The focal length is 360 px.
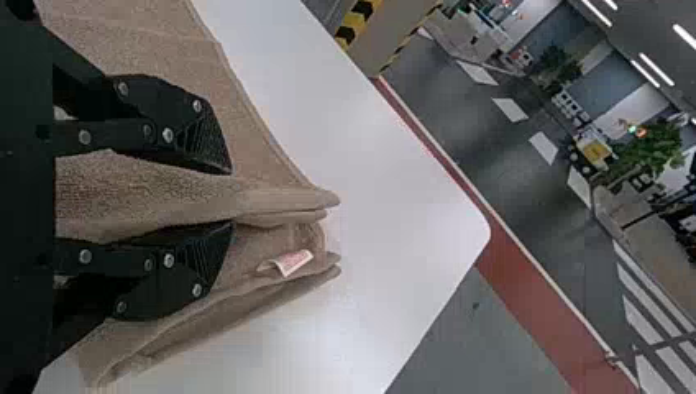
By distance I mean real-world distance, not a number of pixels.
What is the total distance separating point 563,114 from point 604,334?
8.361 m

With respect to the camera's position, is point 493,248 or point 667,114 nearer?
point 493,248

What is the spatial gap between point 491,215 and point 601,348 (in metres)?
1.227

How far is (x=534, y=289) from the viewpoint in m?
2.521

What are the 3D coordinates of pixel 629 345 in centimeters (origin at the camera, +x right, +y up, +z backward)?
(234.5, -127.5, -299.8)

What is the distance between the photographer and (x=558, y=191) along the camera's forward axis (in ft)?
16.629

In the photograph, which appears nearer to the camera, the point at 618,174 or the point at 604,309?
the point at 604,309

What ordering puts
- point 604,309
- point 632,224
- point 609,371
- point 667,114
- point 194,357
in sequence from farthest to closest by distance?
point 667,114
point 632,224
point 604,309
point 609,371
point 194,357

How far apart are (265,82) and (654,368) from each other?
13.030 feet

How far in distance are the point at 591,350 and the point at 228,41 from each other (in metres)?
3.050

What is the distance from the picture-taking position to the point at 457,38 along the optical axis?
267.78 inches

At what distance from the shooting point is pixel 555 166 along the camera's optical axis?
6.027 m

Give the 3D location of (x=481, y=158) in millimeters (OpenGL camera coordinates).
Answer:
(1344, 388, -3725)

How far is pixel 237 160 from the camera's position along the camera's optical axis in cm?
28.3

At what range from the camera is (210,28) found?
377 millimetres

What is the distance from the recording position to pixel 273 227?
25.6 centimetres

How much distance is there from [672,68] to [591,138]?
2.208m

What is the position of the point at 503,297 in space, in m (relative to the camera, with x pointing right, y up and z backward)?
(0.912, -0.625, -2.162)

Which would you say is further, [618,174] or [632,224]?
[618,174]

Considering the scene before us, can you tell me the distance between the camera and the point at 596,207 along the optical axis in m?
5.840

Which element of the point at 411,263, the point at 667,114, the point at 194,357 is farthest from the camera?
the point at 667,114

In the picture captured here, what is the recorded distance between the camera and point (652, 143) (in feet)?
24.783

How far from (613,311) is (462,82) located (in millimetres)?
3745
